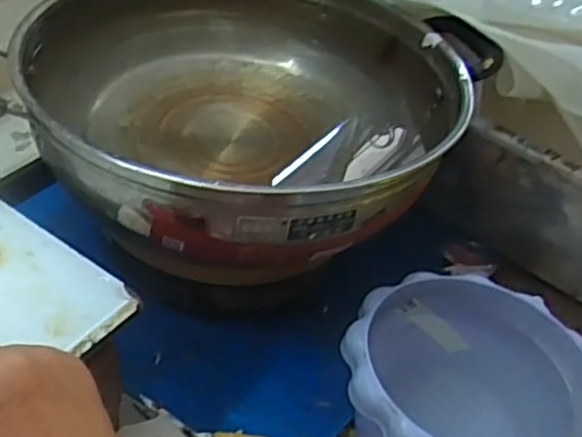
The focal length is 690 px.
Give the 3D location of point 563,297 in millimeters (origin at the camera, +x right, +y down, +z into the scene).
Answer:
(240, 71, 657)

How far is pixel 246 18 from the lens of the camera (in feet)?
2.121

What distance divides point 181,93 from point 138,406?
0.269 m

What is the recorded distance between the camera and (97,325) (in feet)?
1.290

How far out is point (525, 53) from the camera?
0.605m

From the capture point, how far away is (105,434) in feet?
0.932

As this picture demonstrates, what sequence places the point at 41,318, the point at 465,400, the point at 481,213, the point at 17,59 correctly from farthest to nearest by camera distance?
the point at 481,213 > the point at 465,400 > the point at 17,59 > the point at 41,318

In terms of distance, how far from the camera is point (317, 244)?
1.488ft

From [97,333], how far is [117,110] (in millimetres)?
239

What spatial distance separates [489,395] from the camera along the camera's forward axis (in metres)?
0.514

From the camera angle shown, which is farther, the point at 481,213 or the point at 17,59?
the point at 481,213

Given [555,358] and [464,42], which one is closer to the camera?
[555,358]

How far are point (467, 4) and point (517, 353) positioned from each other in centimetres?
29.6

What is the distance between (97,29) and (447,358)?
0.391 metres

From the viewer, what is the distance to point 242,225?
1.398ft

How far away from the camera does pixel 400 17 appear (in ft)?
1.975

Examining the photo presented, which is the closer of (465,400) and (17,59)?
(17,59)

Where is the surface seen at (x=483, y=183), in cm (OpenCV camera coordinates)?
(17.0, -3.1, 65.3)

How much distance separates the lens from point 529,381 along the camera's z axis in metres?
0.499

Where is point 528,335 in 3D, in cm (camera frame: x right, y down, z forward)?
(16.1, 8.1, 50.0)

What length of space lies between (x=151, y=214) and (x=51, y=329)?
9.4 cm

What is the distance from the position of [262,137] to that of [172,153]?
77mm

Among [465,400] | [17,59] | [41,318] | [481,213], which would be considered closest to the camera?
[41,318]
